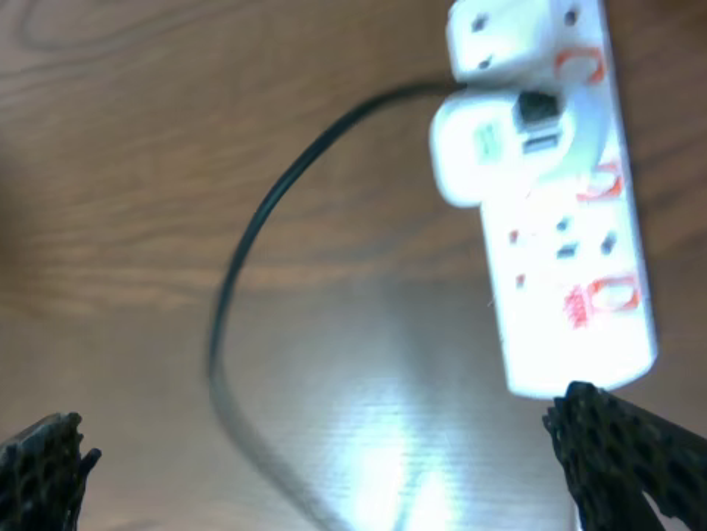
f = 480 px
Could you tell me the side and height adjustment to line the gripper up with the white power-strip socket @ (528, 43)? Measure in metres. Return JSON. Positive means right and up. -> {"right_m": 0.107, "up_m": 0.073}
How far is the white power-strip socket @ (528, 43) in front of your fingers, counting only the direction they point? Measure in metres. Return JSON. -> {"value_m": 0.176}
